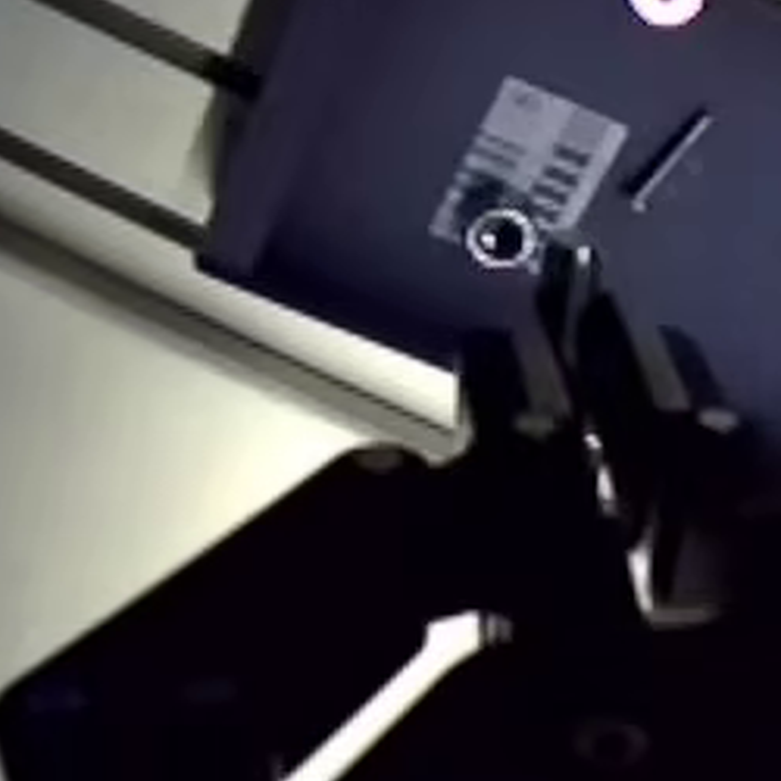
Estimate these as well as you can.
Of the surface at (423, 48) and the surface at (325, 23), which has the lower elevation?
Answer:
the surface at (423, 48)
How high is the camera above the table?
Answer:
approx. 0.30 m
